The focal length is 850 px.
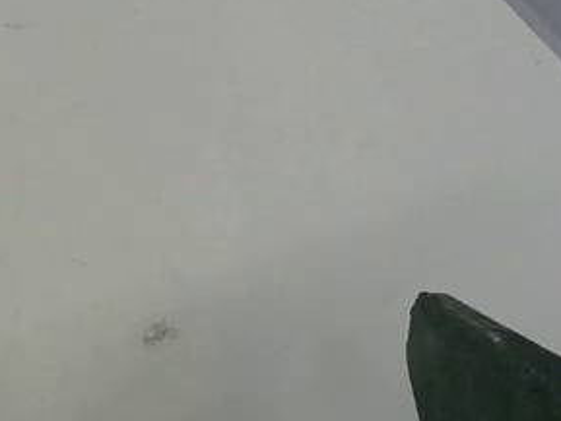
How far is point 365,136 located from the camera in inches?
11.77

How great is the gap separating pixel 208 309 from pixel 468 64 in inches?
5.54

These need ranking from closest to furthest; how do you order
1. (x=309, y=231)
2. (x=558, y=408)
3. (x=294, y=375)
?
(x=558, y=408) → (x=294, y=375) → (x=309, y=231)

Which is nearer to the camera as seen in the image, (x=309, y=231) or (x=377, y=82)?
(x=309, y=231)

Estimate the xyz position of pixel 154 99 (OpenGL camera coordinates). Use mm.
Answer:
(-46, 40, -299)

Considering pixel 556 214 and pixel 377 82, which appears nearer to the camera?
pixel 556 214

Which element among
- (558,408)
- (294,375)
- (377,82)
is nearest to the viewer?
(558,408)

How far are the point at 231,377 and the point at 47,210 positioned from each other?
8.2cm

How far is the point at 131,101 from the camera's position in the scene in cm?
29.8

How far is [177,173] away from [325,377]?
0.09 m

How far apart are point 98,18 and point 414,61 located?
0.397 ft

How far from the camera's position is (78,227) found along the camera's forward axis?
26.8 cm

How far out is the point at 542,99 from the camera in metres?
0.32

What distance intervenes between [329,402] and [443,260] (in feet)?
0.20

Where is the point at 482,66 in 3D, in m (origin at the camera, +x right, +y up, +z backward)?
(0.074, 0.054, -0.323)

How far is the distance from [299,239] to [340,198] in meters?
0.02

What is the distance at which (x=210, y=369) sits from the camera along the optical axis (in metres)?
0.24

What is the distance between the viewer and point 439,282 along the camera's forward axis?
0.885 feet

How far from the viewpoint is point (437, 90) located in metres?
0.31

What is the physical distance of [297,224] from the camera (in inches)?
10.88

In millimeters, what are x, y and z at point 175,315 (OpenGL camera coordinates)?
(-32, -32, -254)

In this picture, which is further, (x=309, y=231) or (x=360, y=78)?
(x=360, y=78)

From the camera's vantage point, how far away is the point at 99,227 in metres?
0.27
